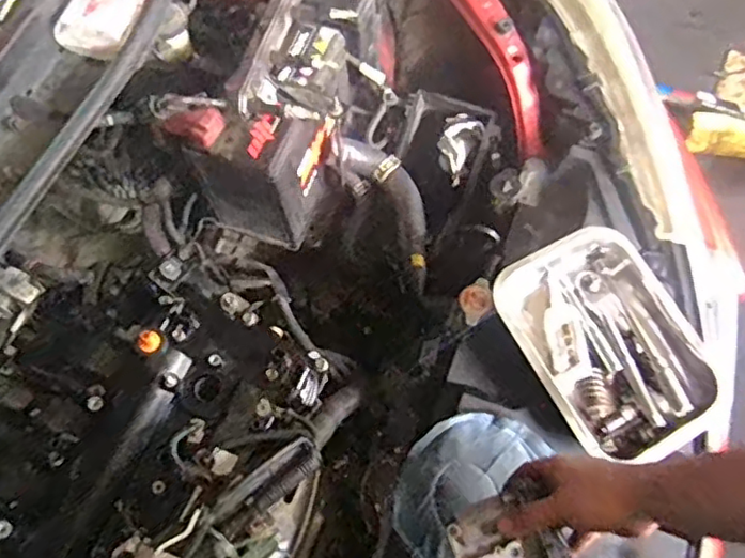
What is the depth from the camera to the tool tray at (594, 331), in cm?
76.2
